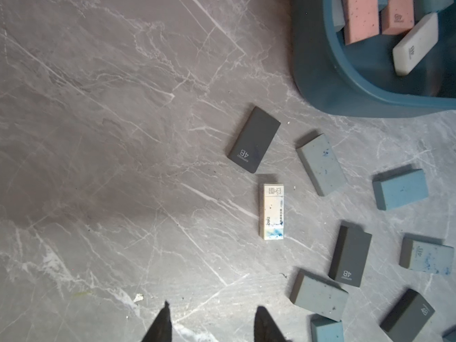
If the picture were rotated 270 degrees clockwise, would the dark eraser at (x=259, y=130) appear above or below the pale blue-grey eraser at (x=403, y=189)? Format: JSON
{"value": "below"}
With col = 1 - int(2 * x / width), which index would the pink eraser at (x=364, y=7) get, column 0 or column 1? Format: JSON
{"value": "column 0"}
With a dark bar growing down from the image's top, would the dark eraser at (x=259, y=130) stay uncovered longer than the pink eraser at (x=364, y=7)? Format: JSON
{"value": "yes"}
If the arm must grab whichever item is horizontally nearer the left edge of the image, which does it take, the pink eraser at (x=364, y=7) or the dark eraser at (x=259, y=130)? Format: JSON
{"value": "the dark eraser"}
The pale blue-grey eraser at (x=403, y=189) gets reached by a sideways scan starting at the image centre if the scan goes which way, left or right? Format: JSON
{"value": "right"}
